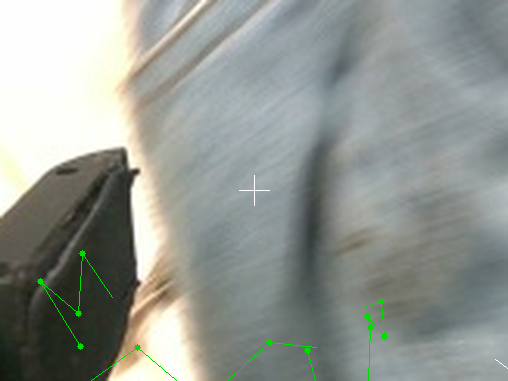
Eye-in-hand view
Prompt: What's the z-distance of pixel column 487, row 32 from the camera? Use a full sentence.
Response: Pixel column 487, row 32 has a depth from the camera of 225 mm.

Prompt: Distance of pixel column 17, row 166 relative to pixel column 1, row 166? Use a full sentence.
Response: The direct distance between pixel column 1, row 166 and pixel column 17, row 166 works out to 5 mm.

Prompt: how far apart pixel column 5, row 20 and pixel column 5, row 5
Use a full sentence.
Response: The vector from pixel column 5, row 20 to pixel column 5, row 5 has a length of 8 mm.

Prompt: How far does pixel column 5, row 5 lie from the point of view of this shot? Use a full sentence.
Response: Pixel column 5, row 5 lies at roughly 248 mm from the camera.

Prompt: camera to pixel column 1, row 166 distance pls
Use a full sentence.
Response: The estimated depth of pixel column 1, row 166 from the camera is 214 mm.

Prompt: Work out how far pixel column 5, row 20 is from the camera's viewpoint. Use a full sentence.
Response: From the look of it, pixel column 5, row 20 is 244 mm from the camera.

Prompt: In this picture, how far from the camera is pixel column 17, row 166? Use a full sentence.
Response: The estimated depth of pixel column 17, row 166 from the camera is 215 mm.

